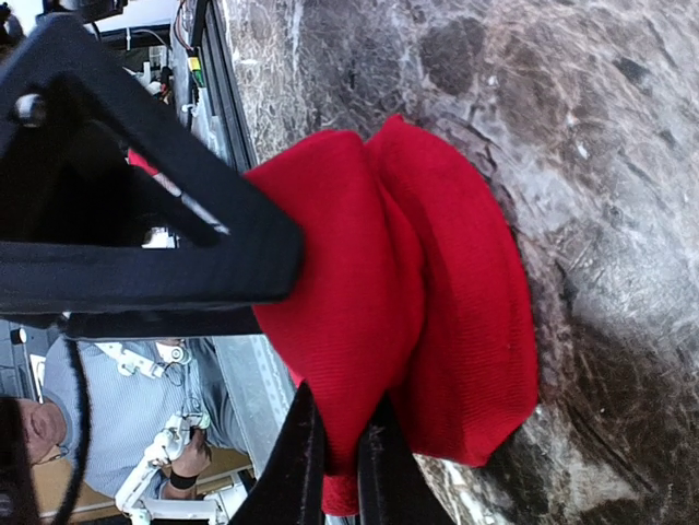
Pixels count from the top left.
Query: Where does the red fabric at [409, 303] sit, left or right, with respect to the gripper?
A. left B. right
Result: B
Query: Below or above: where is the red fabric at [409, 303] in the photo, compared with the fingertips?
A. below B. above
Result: B
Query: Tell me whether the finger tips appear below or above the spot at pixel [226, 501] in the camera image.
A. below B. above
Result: B
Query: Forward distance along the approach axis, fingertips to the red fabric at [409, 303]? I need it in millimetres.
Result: 5 millimetres.
